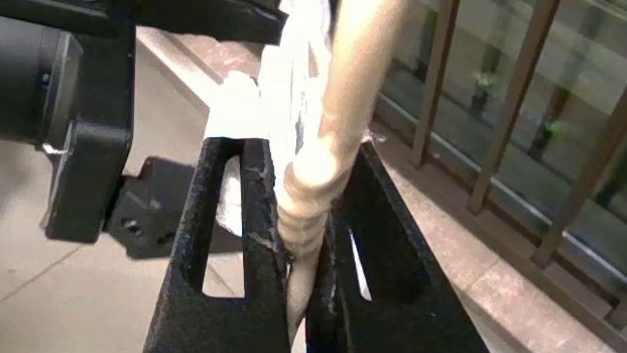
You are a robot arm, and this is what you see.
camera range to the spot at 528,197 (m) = 1.08
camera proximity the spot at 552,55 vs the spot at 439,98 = spot at 552,55
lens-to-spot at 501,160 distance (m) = 1.07
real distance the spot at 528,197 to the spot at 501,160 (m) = 0.07
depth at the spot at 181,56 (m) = 1.67
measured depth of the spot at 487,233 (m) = 1.16
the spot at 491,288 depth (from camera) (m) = 1.15
